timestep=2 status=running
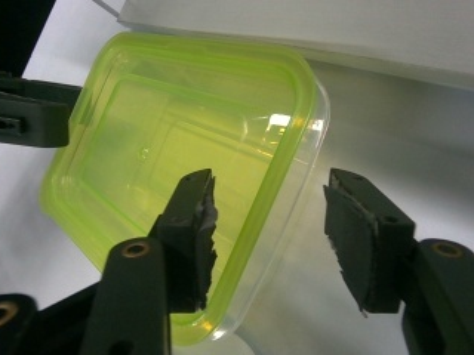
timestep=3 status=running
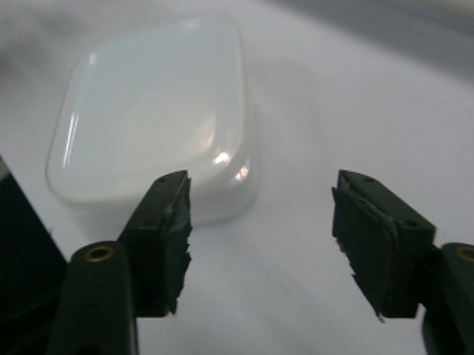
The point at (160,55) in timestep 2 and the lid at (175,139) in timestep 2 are 4.6 centimetres apart.
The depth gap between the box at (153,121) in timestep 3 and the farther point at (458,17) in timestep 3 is 5.6 centimetres.
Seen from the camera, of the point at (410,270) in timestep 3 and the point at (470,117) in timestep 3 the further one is the point at (470,117) in timestep 3.
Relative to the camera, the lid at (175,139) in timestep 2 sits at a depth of 18.6 centimetres.
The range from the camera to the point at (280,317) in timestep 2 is 14.2 centimetres.
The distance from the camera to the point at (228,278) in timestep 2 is 9.2 centimetres.
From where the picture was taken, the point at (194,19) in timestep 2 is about 20.1 centimetres away.
